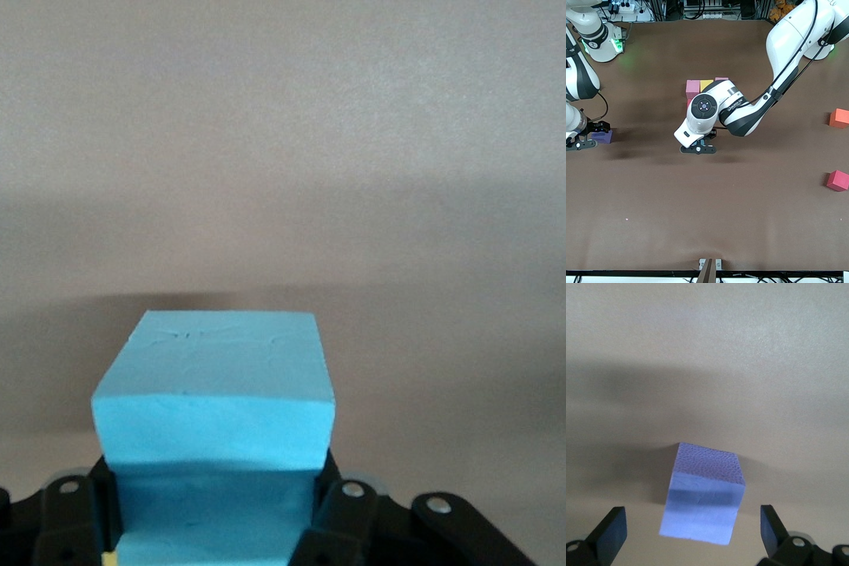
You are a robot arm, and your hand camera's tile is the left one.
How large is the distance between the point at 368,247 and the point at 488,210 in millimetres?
67

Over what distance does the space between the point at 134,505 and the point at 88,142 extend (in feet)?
0.507

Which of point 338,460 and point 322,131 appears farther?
point 338,460

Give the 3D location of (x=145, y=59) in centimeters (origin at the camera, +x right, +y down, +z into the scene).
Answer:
(-6.0, -9.8, 19.6)

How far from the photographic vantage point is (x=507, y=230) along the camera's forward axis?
249 mm

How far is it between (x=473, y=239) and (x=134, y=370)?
0.637 feet

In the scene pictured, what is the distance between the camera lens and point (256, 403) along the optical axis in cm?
11.0

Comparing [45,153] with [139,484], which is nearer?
[139,484]

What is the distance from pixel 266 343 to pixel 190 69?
0.440 feet

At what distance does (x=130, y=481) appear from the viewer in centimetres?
11.7

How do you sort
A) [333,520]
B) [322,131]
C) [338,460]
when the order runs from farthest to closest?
[338,460] → [322,131] → [333,520]

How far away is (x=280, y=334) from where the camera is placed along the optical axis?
0.146 m

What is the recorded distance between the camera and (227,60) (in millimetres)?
202

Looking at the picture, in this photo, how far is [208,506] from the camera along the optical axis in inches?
4.72

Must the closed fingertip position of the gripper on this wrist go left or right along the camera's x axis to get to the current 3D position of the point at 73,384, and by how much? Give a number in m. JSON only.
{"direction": "left", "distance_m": 0.085}

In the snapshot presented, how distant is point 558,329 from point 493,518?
129mm

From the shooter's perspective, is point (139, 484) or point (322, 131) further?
point (322, 131)

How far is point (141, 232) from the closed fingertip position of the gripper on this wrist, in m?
0.112

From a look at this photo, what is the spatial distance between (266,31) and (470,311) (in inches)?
6.96

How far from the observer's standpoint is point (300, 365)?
127mm

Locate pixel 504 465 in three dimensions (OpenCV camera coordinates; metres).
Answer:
(0.136, 0.113, 0.289)

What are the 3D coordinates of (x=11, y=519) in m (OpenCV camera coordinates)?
(-0.065, 0.056, 0.103)

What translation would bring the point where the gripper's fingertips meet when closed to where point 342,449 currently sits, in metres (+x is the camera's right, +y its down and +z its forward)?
(0.056, 0.031, 0.102)

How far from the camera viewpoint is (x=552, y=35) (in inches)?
8.95

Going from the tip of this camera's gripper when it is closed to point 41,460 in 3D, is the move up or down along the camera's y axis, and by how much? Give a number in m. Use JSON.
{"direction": "down", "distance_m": 0.031}

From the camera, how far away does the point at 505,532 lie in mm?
303

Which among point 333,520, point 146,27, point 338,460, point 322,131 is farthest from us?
point 338,460
